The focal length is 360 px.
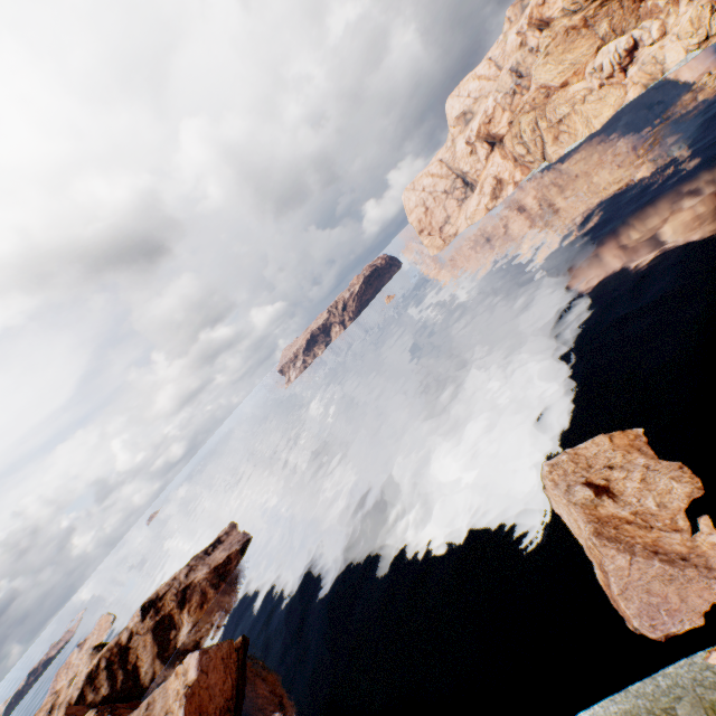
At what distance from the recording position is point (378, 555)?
41.7 meters

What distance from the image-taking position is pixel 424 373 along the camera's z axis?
6950cm

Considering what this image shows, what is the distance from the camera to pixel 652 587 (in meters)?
20.3

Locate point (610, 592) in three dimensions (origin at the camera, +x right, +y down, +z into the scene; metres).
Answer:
(15.30, 14.22, 21.72)

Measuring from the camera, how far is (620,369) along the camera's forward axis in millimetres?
33906

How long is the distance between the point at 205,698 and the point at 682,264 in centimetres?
6817

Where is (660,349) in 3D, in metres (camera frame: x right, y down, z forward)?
(27.10, -0.75, 32.06)

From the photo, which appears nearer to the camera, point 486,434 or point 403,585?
point 403,585

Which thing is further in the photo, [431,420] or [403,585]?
[431,420]

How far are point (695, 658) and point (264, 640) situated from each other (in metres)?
46.9

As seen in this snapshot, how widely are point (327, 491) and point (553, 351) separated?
44255 mm

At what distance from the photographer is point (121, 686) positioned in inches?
2512

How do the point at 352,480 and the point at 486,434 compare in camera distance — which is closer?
the point at 486,434

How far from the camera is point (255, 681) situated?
140ft

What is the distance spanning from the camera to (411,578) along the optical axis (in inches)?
1394

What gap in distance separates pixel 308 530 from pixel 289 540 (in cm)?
570

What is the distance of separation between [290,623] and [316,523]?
15.7 meters

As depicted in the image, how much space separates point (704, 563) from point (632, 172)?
66.8 m

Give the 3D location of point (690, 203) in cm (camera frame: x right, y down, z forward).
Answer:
(4056, -1888, 4362)

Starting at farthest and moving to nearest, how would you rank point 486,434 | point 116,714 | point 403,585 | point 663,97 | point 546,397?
point 663,97 > point 116,714 > point 486,434 > point 546,397 > point 403,585

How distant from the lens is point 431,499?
4153 centimetres

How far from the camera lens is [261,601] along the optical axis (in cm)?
5519

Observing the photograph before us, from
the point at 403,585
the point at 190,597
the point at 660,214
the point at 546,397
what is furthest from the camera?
the point at 190,597
